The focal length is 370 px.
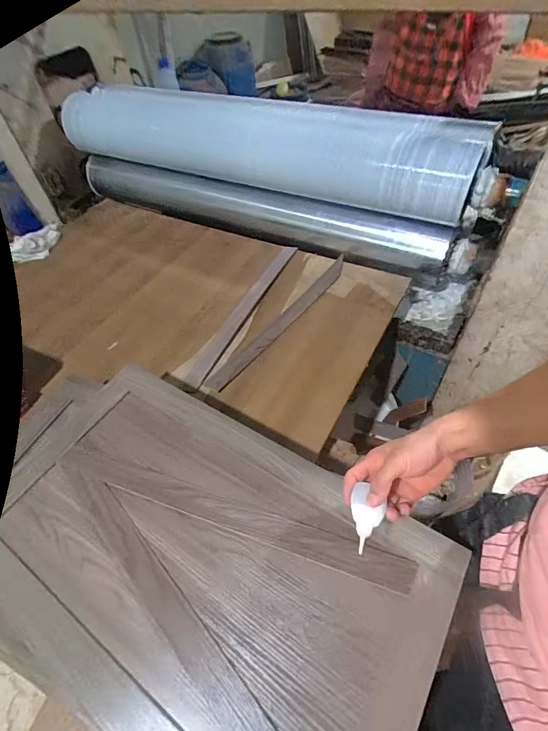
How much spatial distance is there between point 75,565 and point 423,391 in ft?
3.078

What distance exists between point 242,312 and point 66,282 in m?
0.687

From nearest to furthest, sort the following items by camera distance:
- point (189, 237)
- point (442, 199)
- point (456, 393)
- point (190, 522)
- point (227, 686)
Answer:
point (227, 686), point (190, 522), point (442, 199), point (456, 393), point (189, 237)

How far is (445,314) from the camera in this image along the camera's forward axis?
103.5 centimetres

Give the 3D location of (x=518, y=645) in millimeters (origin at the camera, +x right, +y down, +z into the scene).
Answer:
(255, 292, 390)

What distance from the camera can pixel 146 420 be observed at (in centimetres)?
66.0

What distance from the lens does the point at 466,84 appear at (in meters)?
1.331

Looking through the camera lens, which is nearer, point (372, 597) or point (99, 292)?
point (372, 597)

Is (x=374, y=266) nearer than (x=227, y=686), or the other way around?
(x=227, y=686)

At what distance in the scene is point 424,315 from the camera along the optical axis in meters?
1.046

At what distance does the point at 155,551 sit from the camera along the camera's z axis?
1.723 ft

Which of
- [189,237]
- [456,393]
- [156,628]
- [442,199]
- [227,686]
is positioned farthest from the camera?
[189,237]

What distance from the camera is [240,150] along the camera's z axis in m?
1.121

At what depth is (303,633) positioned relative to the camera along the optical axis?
1.473 feet

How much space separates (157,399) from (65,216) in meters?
1.272

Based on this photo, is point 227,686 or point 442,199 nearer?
point 227,686

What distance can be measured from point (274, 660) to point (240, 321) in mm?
690

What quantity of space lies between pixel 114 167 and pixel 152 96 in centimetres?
25.8

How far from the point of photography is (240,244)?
1122 mm

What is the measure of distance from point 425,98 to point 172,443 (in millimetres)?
1516

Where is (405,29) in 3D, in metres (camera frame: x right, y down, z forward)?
(0.470, -1.205, 1.343)

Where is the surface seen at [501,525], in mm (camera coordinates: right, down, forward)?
(287, 201, 472)

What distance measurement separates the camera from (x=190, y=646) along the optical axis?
0.451 m
